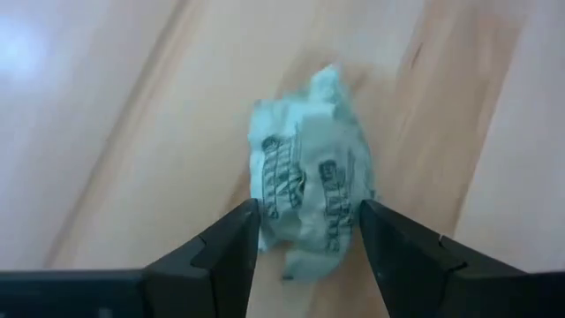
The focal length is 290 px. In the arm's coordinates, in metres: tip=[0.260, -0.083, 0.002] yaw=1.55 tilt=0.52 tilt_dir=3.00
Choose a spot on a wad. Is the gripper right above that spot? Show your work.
Wad: pixel (264, 216)
Where the gripper would land: (311, 211)
Error right in the image ≈ -0.018 m
Error up in the image ≈ -0.001 m
Image right, in the arm's axes = (cos(yaw), sin(yaw)) = (cos(1.55), sin(1.55)) = (0.021, 1.000)
Image up, in the arm's axes = (-sin(yaw), cos(yaw)) = (-1.000, 0.021)
Move = error right × image right + error up × image up = -0.018 × (0.021, 1.000) + (-0.001) × (-1.000, 0.021) = (0.001, -0.018) m
Goal = tip + move = (0.260, -0.083) + (0.001, -0.018) = (0.261, -0.101) m
Length of the move = √(0.001² + (-0.018)²) = 0.018 m
Lined up (within 0.02 m)? 0.018 < 0.02, so yes
